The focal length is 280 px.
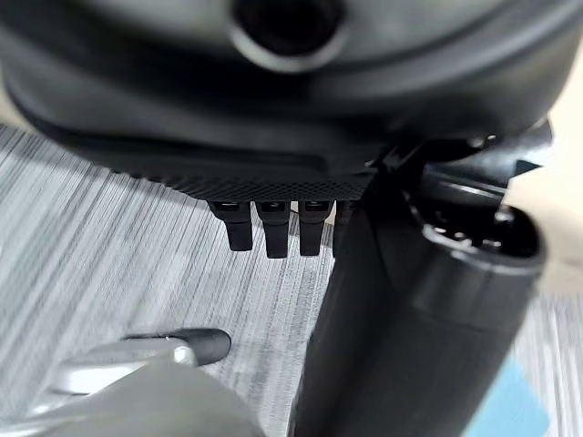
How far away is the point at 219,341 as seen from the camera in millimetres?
563

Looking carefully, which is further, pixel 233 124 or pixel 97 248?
pixel 97 248

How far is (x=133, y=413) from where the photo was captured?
7.21 inches

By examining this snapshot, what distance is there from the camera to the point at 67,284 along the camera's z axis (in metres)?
0.531

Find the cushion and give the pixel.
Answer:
(520, 410)

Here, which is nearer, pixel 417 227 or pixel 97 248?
pixel 417 227

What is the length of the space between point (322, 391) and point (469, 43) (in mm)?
81

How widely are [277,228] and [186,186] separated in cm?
8.6

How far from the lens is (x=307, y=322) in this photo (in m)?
0.632

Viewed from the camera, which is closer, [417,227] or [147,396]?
[417,227]

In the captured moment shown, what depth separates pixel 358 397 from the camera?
0.065 meters

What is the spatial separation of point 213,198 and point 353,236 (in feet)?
0.162

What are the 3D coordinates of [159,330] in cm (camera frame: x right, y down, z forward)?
(-29.0, 20.3, 55.4)

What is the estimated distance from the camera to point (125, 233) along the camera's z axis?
0.576 m

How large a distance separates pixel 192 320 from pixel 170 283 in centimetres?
8.9

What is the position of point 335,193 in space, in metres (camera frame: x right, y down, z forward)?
(0.009, -0.011, 0.083)

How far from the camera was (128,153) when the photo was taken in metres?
0.060

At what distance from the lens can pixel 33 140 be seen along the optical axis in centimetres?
57.1
